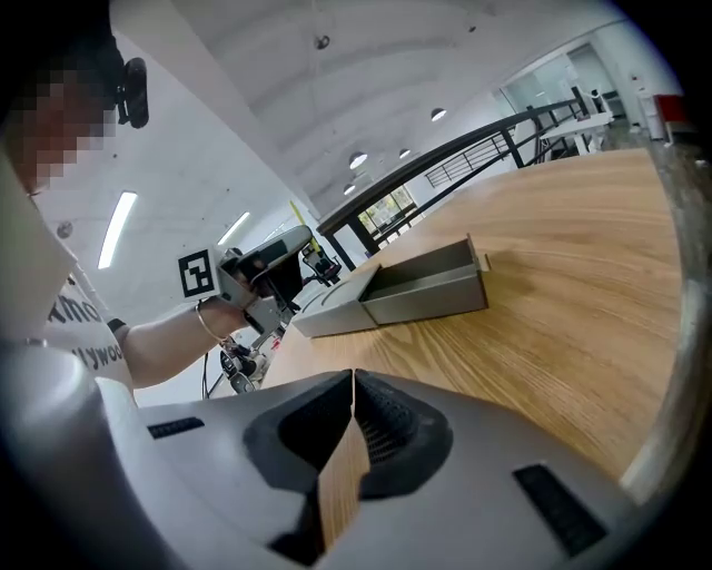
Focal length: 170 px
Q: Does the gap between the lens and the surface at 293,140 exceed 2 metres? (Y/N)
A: Y
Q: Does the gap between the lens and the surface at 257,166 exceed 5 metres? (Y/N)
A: N
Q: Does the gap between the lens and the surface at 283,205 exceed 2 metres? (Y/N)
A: Y
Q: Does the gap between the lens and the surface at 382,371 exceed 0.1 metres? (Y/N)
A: Y
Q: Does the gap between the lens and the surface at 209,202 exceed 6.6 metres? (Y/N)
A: N
